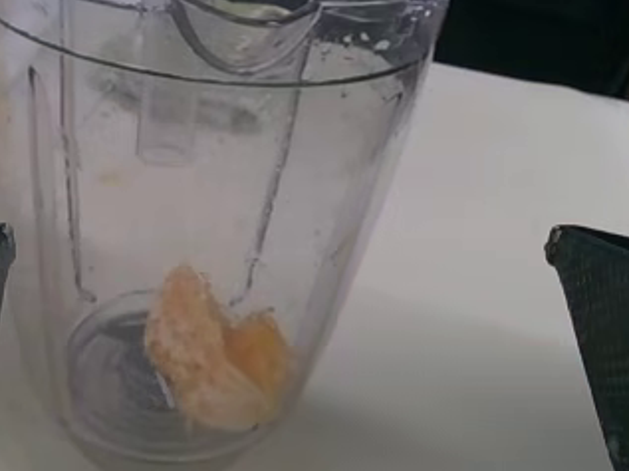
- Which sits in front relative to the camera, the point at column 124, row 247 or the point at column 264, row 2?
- The point at column 124, row 247.
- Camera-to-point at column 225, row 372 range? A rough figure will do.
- Roughly 23 centimeters.
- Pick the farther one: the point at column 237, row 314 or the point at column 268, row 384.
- The point at column 268, row 384.
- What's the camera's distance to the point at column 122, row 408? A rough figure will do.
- Roughly 23 centimeters.
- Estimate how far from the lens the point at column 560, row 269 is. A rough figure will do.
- Roughly 10 centimeters.
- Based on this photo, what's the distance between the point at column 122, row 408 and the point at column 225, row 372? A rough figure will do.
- Roughly 3 centimeters.
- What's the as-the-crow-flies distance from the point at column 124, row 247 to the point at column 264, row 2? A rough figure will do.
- Roughly 11 centimeters.
